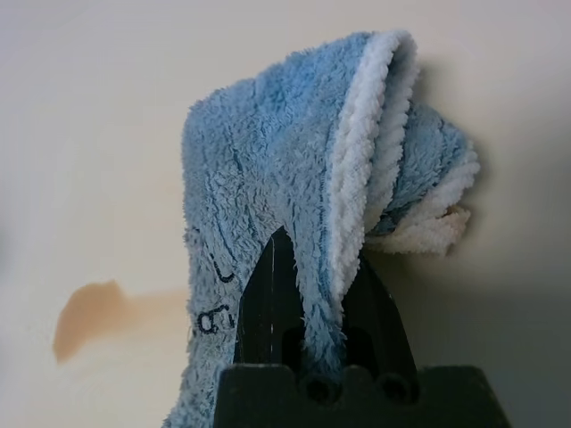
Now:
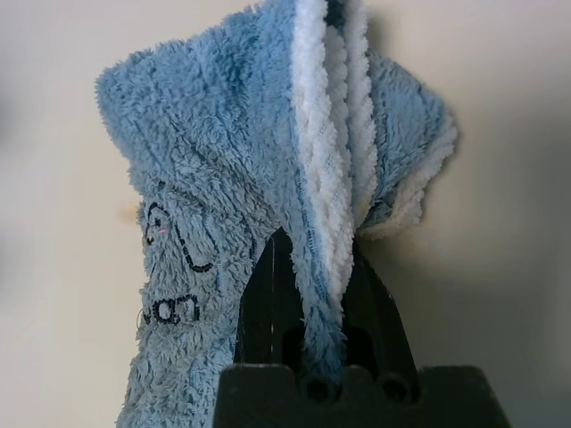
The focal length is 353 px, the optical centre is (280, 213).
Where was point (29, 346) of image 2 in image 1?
out of view
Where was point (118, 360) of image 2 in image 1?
out of view
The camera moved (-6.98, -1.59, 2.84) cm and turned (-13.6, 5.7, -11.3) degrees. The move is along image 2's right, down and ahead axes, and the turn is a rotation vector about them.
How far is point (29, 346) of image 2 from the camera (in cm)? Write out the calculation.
In image 1: out of view, so can't triangulate
Estimated depth ≈ 16.4 cm
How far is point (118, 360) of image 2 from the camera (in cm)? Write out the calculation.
In image 1: out of view, so can't triangulate
Estimated depth ≈ 14.9 cm
